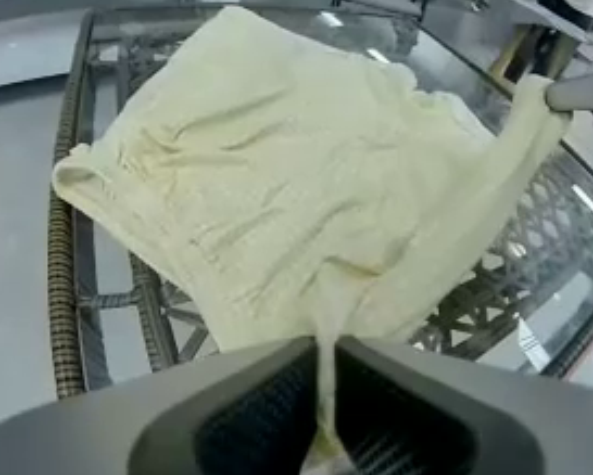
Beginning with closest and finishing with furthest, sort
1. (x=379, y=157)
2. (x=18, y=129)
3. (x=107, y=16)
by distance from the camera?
(x=379, y=157) < (x=107, y=16) < (x=18, y=129)

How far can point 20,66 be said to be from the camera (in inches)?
39.62

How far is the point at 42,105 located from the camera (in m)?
1.108

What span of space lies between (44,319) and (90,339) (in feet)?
2.739

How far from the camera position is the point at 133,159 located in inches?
8.66

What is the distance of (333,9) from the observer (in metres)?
0.527

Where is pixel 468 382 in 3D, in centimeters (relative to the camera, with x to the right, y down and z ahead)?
(4.3, 3.9, 7.7)

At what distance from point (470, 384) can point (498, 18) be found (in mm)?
1631

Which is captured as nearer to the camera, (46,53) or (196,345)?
(196,345)

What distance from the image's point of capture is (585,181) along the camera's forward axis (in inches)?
14.27

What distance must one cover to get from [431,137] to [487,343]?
0.661ft

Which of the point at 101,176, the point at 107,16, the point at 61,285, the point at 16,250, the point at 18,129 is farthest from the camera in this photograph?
the point at 18,129

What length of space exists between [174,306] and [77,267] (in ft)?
0.217

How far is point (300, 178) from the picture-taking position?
0.238 metres

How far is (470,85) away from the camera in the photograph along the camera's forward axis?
46.0 cm

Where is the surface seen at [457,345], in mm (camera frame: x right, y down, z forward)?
(111, 79, 215)

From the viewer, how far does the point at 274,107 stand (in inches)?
11.15

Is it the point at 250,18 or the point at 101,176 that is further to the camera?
the point at 250,18

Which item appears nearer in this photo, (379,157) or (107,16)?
(379,157)

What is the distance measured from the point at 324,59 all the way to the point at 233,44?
0.361ft

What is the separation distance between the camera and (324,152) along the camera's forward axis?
260mm

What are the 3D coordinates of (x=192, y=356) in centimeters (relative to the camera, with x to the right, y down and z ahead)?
(-5.9, 6.9, 18.3)

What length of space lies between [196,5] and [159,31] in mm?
101
